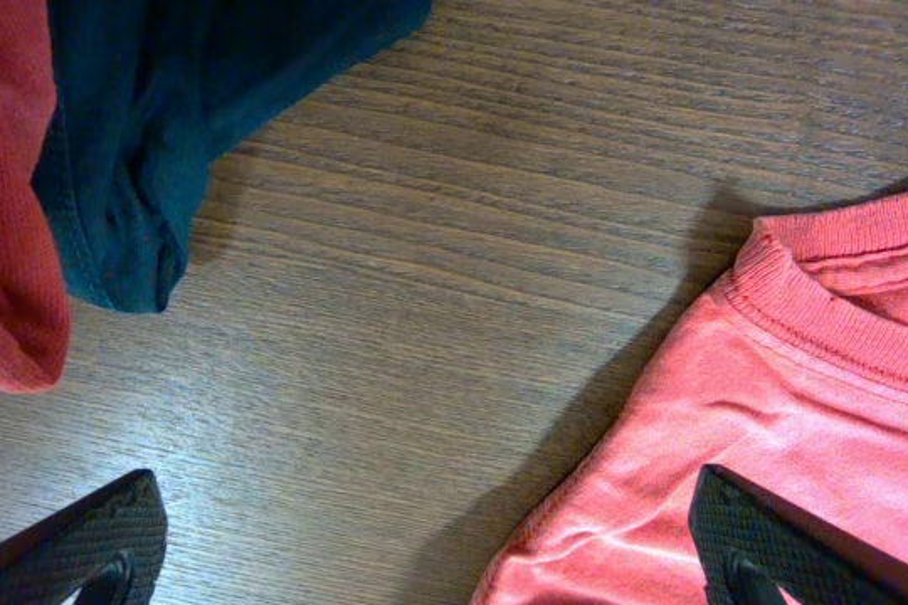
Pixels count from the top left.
If a hook dragged the T-shirt at [802, 389] horizontally until it reached the nearer side edge of the picture, would it move right or left? -> right
Would a gripper starting at the right edge of the image have more or less risk of hitting the T-shirt at [802, 389] than one at the left edge? -> more
If something struck the navy garment at [182, 69] on its left as seen in the photo, would the navy garment at [182, 69] move toward the middle or the edge of the frame? -> the middle
Splitting the image down the middle and listing items per half, on which half's list, left or right, does the navy garment at [182, 69] appear? -> left
